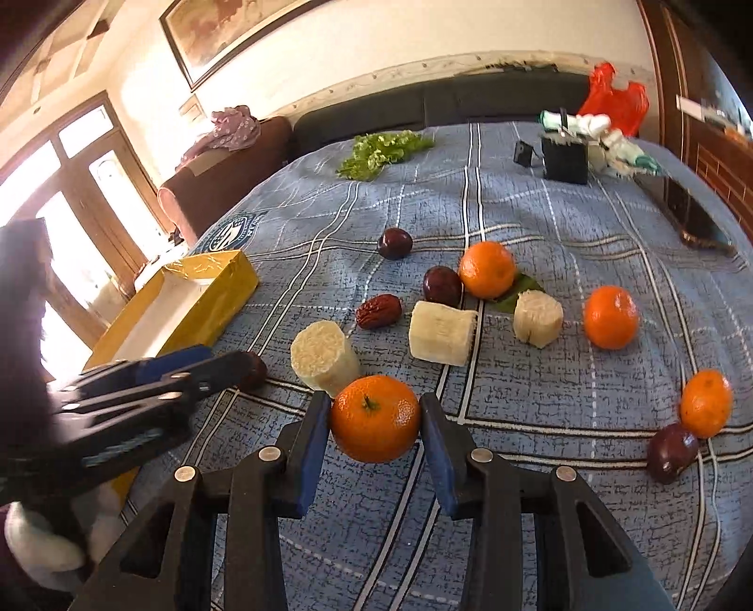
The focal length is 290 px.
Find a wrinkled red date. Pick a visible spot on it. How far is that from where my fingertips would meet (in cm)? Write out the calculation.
Where the fingertips would meet: pixel (374, 404), depth ≈ 12.9 cm
Wrinkled red date: pixel (379, 311), depth ≈ 18.2 cm
Forward = object depth - fingertip depth = 18.2 - 12.9 = 5.3 cm
Right of the fingertips ≈ 0.3 cm
Down from the fingertips ≈ -4.5 cm
Distance = sqrt(forward^2 + right^2 + down^2) = sqrt(5.3^2 + 0.3^2 + (-4.5)^2) = 7.0 cm
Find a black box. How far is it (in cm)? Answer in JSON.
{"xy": [564, 159], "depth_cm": 21.8}
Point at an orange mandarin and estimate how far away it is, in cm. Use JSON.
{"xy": [373, 418], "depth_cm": 10.2}
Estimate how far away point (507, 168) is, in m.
0.295
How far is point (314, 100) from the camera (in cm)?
138.1
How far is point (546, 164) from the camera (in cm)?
24.2
